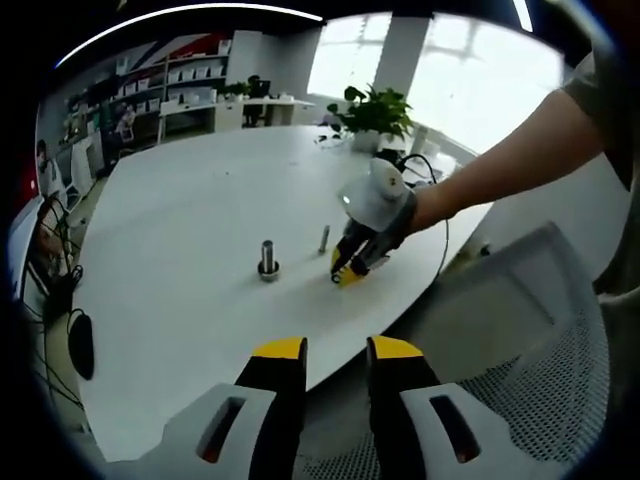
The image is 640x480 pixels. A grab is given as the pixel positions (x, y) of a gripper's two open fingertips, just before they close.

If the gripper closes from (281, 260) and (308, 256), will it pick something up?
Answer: No

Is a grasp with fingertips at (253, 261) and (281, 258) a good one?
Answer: Yes

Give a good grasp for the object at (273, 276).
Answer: [[255, 261], [279, 257]]

